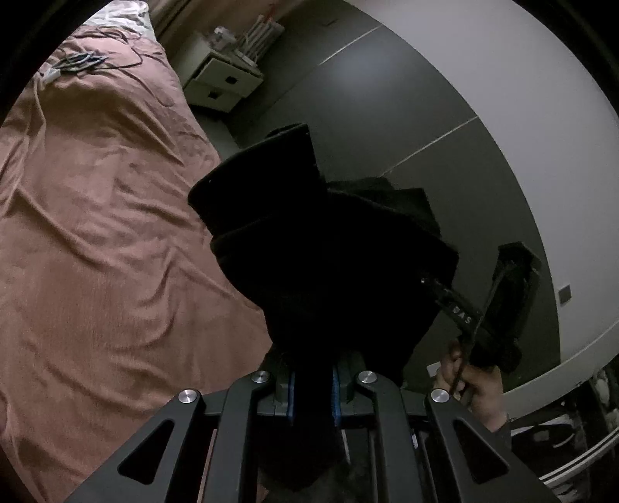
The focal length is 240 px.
the point at (457, 149) distance from lens: 81 cm
depth difference (the point at (322, 129) farther than the point at (499, 157)): 31 cm
the point at (162, 420) depth estimate: 5 cm
farthest of the point at (238, 120) and the point at (455, 193): The point at (238, 120)
depth to the point at (258, 128): 116 cm
